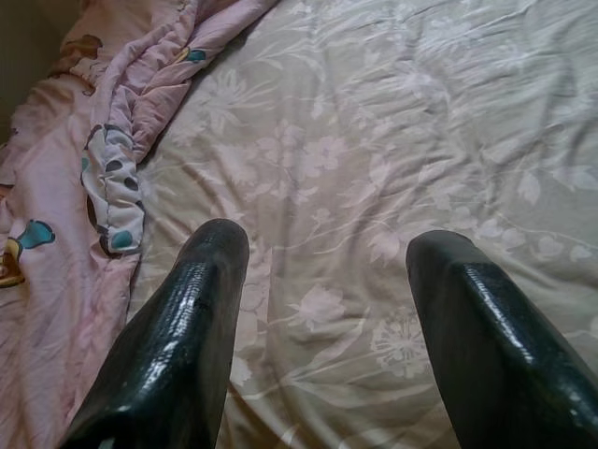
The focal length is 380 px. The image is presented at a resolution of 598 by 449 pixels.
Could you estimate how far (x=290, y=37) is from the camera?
0.68m

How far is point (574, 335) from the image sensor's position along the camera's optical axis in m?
0.29

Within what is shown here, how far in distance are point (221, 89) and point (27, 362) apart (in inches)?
18.92

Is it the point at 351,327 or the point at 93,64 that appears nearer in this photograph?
the point at 351,327

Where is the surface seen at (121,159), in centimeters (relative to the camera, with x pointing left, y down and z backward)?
(24.9, -9.4, -53.0)

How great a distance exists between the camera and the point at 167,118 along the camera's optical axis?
62.2 cm

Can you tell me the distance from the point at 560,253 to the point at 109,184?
1.720 ft

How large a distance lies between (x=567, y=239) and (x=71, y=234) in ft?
1.80

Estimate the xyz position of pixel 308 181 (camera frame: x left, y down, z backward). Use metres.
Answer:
(-0.014, -0.055, -0.467)

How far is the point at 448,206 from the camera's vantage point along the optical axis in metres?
0.39

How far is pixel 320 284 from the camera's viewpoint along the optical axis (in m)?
0.38

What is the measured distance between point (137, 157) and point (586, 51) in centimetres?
61.6

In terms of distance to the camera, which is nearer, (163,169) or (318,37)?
(163,169)

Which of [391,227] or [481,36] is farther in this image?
[481,36]

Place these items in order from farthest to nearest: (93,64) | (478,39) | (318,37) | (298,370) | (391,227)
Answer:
(93,64) > (318,37) > (478,39) > (391,227) > (298,370)

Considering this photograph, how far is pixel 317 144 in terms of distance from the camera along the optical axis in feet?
1.65

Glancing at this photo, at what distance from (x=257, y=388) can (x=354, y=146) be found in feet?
1.00

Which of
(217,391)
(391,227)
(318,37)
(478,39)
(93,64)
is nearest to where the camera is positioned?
(217,391)

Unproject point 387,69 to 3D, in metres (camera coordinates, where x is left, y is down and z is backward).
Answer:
(-0.132, -0.231, -0.550)

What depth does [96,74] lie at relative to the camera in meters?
0.75

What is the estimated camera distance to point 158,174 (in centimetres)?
56.0

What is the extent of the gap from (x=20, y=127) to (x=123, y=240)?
47.2 centimetres

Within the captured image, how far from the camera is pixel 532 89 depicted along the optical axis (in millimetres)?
446
